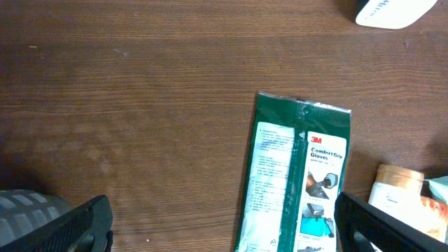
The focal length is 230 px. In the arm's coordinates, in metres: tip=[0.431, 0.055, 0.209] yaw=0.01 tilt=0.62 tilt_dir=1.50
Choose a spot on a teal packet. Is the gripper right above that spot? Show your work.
Teal packet: at (301, 129)
Going straight down, the gripper lands at: (215, 177)
Error right in the image ≈ 0.119 m
Error up in the image ≈ 0.065 m
Image right, in the arm's axes = (cos(yaw), sin(yaw)) = (cos(0.01), sin(0.01)) = (1.000, 0.010)
Image up, in the arm's axes = (-sin(yaw), cos(yaw)) = (-0.010, 1.000)
Move = error right · image right + error up · image up = 0.119 · (1.000, 0.010) + 0.065 · (-0.010, 1.000) = (0.118, 0.066) m
New position = tip + move = (0.431, 0.055) + (0.118, 0.066) = (0.549, 0.121) m
Distance to move = √(0.118² + 0.066²) = 0.135 m
Lined up (within 0.02 m)? 0.135 ≥ 0.02, so no
